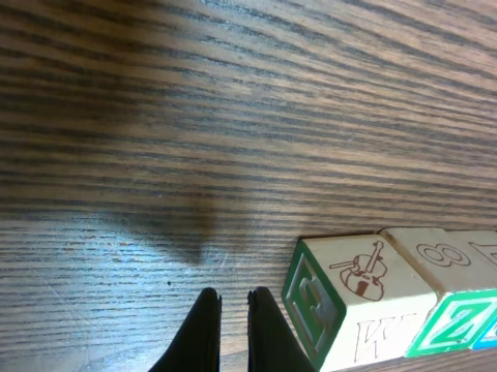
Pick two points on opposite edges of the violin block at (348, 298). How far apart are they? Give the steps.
Real size ≈ 4.4 cm
Opposite edges: (287, 310), (427, 284)
Size in pixels = √((427 − 287)² + (310 − 284)²) = 142 px
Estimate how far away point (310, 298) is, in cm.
10.3
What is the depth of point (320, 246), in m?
0.107
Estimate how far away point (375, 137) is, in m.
0.097
